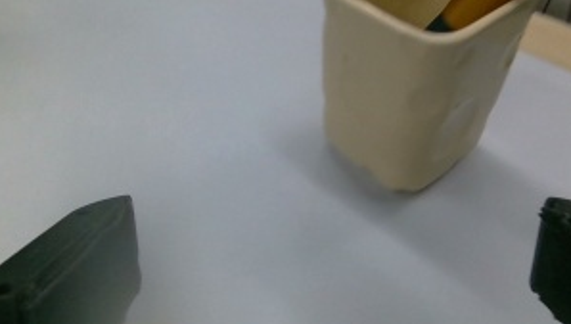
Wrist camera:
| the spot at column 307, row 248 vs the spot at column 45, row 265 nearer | The spot at column 45, row 265 |
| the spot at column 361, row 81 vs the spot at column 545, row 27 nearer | The spot at column 361, row 81 |
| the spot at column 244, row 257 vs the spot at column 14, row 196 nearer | The spot at column 244, row 257 |
